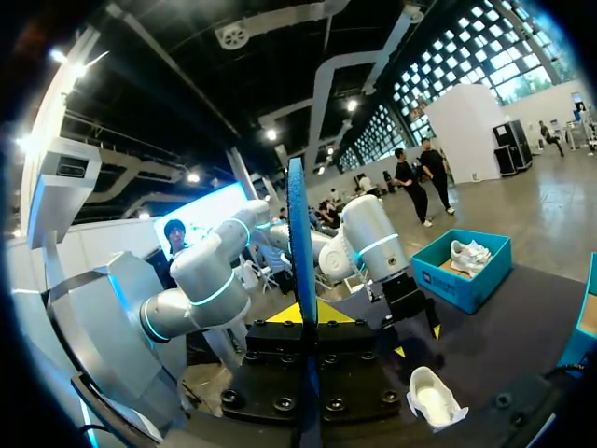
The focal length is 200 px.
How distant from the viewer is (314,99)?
4.96 metres

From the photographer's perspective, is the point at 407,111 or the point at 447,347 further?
the point at 407,111

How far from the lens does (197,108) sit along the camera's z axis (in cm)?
349.5

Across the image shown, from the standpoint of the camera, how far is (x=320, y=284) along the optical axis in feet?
9.89

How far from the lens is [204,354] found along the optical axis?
6.663 feet

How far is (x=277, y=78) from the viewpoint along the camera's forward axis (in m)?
3.83

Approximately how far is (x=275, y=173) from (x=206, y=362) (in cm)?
619.1

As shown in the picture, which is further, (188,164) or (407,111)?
(407,111)

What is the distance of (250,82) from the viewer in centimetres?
362.6

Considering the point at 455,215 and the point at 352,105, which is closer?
the point at 455,215

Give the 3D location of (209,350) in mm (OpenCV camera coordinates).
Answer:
(-1397, 1650, 2043)

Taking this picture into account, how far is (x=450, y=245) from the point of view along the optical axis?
801mm

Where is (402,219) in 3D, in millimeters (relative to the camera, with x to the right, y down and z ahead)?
(2240, -243, 4482)

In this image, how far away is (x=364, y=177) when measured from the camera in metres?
6.77

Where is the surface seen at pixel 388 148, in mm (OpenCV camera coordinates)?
(2901, -3050, 6575)

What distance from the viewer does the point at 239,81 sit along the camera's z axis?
344.2 centimetres

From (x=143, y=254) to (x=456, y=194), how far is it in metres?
7.49

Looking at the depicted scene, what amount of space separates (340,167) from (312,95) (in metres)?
2.98

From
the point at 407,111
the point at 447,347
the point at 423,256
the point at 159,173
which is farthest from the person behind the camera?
the point at 407,111

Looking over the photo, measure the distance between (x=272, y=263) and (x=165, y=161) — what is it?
174.19 inches

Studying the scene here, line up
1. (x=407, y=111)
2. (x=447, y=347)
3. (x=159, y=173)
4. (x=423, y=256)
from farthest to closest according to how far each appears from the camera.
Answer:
1. (x=407, y=111)
2. (x=159, y=173)
3. (x=423, y=256)
4. (x=447, y=347)

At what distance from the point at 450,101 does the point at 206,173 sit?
7.64 metres

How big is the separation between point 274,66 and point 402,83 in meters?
4.39
